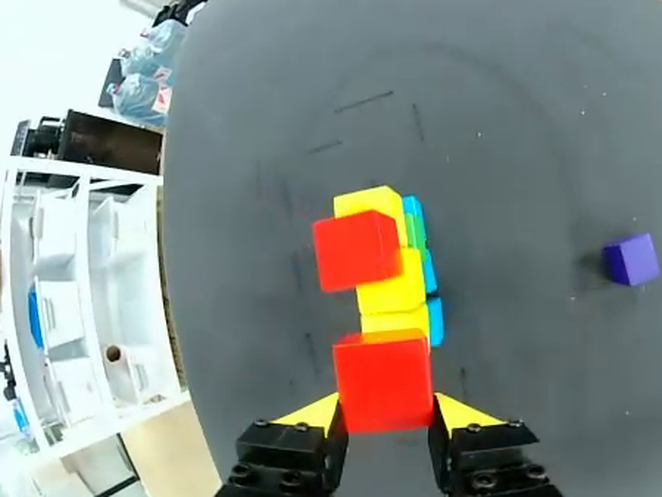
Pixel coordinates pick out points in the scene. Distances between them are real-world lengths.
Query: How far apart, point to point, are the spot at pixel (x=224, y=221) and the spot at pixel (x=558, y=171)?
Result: roughly 31.9 centimetres
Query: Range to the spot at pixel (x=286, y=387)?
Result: roughly 28.3 centimetres
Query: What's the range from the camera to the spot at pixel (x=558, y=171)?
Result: roughly 18.2 centimetres
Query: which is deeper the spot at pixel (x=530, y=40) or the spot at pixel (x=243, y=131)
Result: the spot at pixel (x=243, y=131)
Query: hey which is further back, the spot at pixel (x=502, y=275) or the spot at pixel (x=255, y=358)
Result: the spot at pixel (x=255, y=358)
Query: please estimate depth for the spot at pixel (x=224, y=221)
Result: roughly 32.5 centimetres
